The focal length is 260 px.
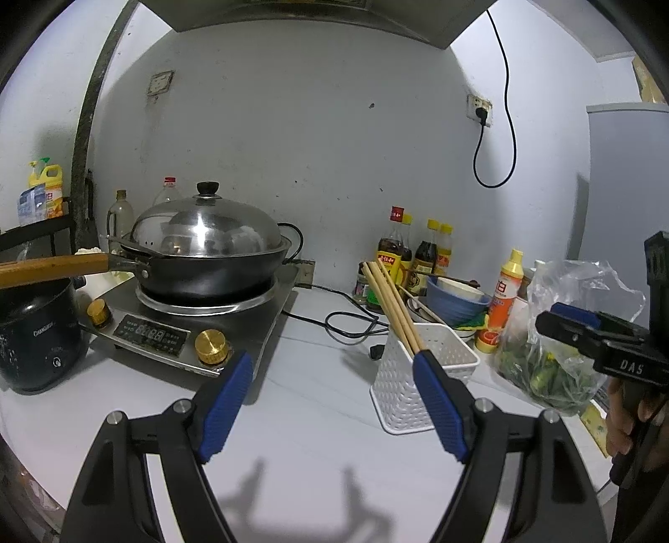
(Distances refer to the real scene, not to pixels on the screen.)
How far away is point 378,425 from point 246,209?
1.315 feet

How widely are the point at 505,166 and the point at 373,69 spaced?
499mm

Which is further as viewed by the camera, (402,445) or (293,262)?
(293,262)

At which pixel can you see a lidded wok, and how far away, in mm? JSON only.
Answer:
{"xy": [209, 255], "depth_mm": 325}

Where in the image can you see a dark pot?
(36, 334)

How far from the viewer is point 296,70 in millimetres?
526

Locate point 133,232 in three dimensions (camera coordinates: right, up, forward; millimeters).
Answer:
(-314, 84, 313)

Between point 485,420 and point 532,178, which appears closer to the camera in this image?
point 485,420

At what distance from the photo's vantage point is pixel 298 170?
24.90 inches

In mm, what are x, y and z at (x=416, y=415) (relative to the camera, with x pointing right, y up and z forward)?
(104, -159, 273)

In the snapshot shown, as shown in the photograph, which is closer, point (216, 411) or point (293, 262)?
point (216, 411)

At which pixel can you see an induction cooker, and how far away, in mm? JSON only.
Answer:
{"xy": [188, 326], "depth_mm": 314}

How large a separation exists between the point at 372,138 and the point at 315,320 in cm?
49.5

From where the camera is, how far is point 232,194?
0.648m

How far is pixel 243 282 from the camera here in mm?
368

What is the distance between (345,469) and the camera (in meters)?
0.231

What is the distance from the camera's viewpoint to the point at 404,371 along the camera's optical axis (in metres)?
0.270

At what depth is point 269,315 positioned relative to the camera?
38.3cm

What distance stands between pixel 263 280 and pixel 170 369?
8.39 inches

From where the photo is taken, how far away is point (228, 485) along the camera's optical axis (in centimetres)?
18.5
